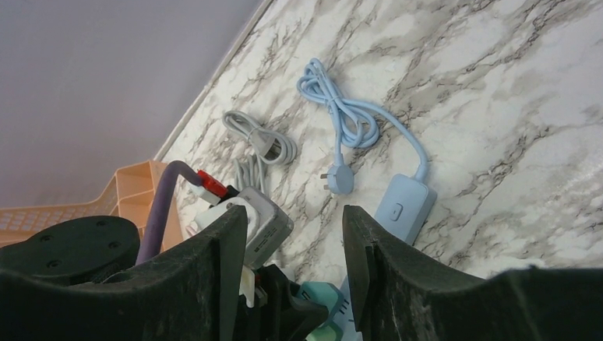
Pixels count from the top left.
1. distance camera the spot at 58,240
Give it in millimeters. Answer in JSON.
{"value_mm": 182}
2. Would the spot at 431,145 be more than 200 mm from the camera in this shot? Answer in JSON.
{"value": true}
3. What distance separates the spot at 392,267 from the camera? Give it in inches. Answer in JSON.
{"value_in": 3.1}
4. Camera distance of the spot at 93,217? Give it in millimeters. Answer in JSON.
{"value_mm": 205}
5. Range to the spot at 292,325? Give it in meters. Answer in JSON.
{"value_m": 0.289}
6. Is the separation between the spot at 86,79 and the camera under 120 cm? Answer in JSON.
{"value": true}
